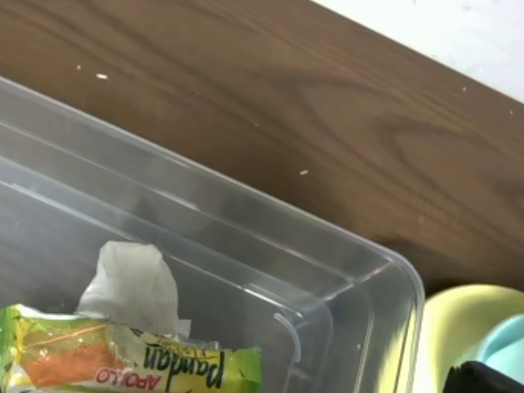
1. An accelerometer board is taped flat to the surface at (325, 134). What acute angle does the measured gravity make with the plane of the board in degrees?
90
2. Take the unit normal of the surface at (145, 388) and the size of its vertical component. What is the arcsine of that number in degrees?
70
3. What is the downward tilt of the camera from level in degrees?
58
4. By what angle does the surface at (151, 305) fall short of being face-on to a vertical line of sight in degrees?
10
